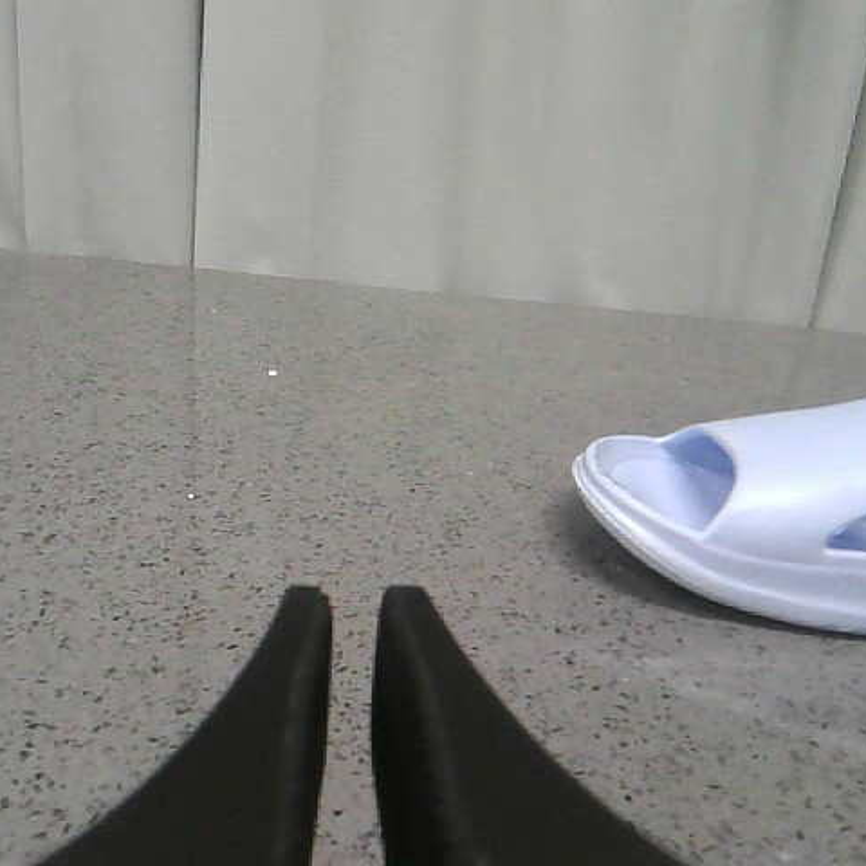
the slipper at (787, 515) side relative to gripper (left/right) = right
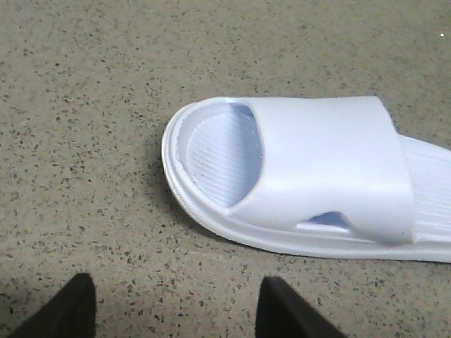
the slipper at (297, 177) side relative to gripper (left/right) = right
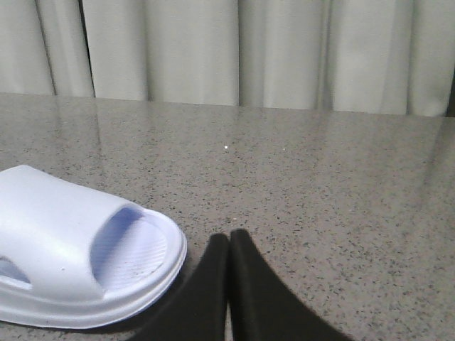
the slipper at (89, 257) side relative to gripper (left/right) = left
